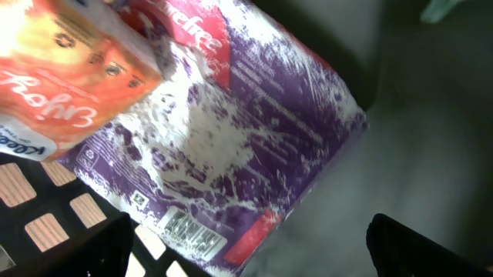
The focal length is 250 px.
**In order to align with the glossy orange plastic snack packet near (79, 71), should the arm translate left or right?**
Easy: left.

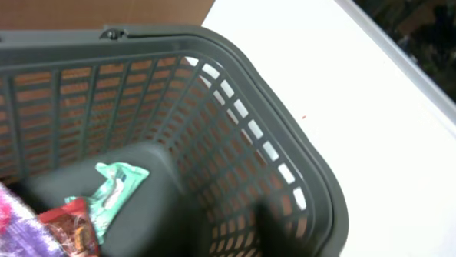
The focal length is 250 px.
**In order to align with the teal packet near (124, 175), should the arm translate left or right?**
Easy: left.

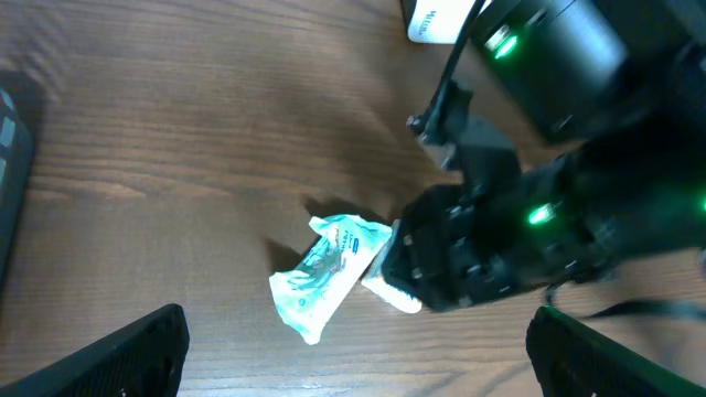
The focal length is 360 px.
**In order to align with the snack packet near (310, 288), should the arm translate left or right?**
Easy: left.

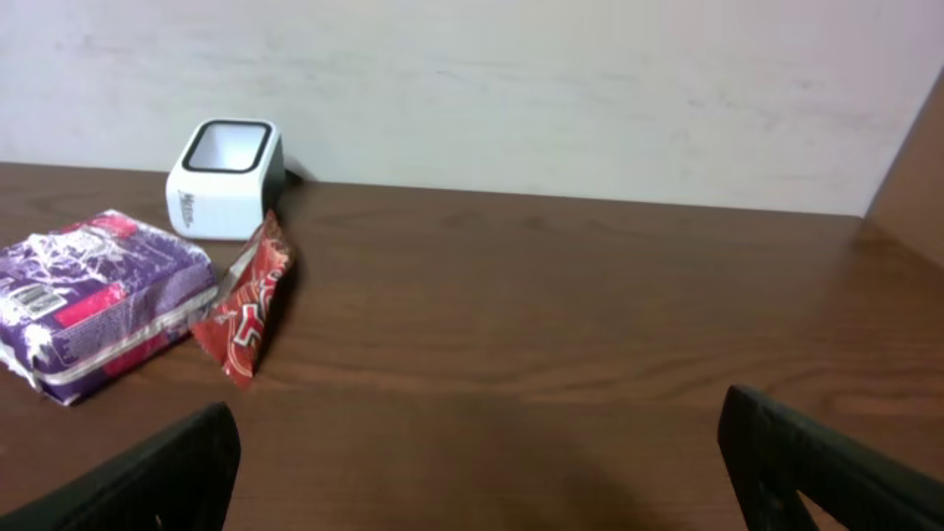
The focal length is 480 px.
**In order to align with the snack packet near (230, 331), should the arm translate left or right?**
Easy: left.

